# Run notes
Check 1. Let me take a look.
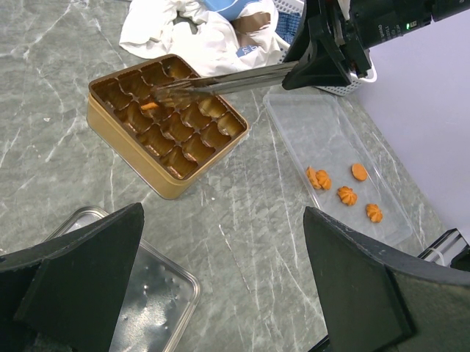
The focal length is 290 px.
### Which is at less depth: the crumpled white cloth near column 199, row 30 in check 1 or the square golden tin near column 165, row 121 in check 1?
square golden tin

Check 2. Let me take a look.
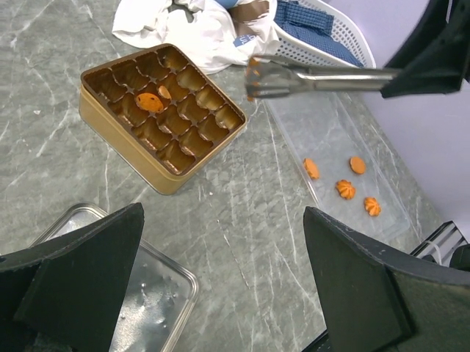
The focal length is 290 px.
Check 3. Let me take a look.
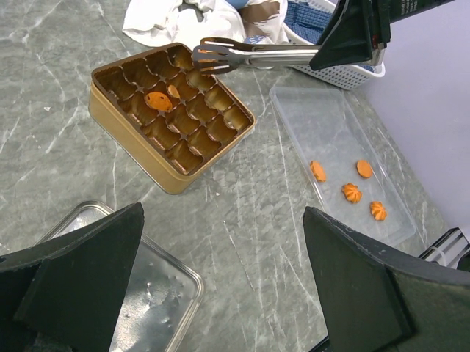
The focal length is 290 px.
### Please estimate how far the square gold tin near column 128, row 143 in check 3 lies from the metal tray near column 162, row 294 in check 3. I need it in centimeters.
19.6

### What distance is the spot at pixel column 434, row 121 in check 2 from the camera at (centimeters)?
71.4

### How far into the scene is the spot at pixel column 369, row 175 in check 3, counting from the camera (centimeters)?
63.6

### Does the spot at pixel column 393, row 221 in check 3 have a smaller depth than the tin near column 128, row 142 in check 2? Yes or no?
No

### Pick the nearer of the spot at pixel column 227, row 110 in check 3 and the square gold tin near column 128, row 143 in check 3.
square gold tin near column 128, row 143 in check 3

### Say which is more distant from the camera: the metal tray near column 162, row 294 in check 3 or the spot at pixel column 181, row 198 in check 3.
spot at pixel column 181, row 198 in check 3

